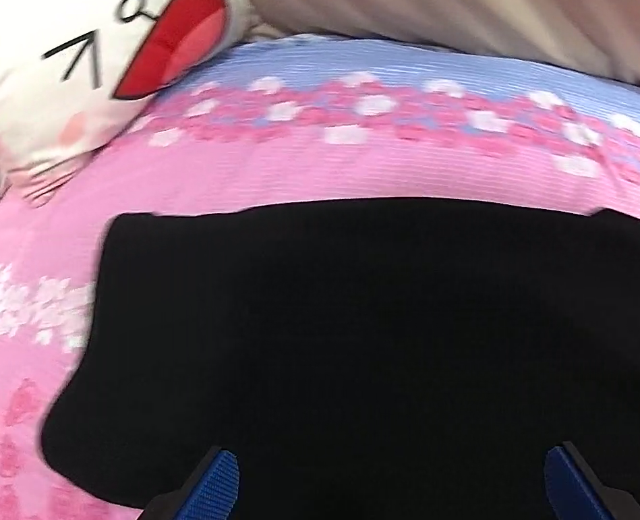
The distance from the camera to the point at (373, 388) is 0.19 m.
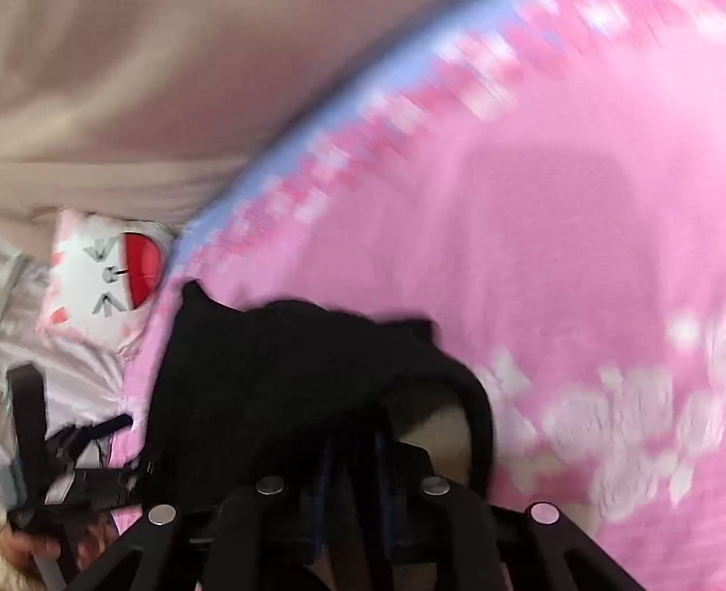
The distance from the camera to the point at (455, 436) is 0.12 m.
